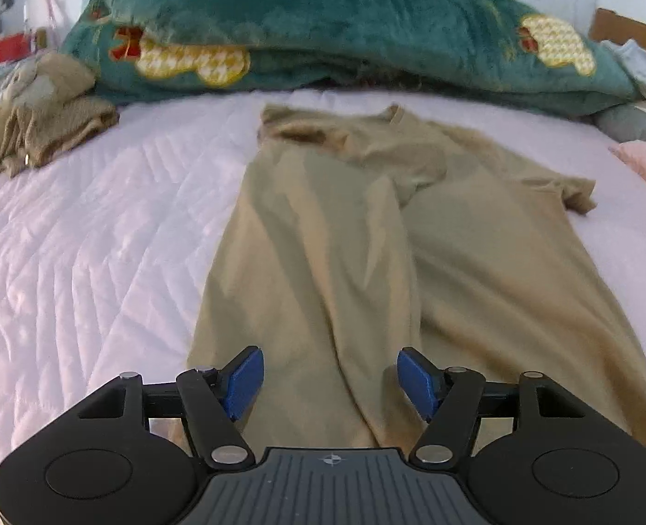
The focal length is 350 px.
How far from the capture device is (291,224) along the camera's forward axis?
0.245m

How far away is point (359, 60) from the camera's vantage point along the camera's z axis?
0.577 metres

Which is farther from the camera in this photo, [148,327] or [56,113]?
[56,113]

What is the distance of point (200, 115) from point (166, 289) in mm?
373

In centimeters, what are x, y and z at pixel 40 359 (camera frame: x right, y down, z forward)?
(-18.5, 6.1, 16.6)

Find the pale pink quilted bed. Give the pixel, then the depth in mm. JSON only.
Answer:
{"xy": [83, 238], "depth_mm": 264}

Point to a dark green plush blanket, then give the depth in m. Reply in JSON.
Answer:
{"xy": [329, 29], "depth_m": 0.492}

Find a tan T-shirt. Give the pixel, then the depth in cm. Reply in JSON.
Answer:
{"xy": [384, 247], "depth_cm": 22.1}

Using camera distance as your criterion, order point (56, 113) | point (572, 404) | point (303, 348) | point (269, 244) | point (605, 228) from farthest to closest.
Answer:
point (56, 113), point (605, 228), point (269, 244), point (303, 348), point (572, 404)

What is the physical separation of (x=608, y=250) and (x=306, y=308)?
0.345 meters

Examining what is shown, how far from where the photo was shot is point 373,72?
0.616m

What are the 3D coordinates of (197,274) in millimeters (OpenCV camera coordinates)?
(-88, 8, 235)

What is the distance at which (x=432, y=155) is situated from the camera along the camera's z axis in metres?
0.357

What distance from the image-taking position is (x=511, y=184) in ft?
1.142

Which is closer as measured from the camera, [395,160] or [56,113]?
[395,160]

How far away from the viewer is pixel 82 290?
21.7 cm

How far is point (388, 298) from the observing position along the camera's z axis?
0.197m

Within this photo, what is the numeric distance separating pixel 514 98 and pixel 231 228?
75.7 cm

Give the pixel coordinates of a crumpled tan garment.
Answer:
[42, 127]

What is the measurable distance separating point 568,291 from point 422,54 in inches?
21.30

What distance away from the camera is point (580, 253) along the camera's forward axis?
0.260 meters
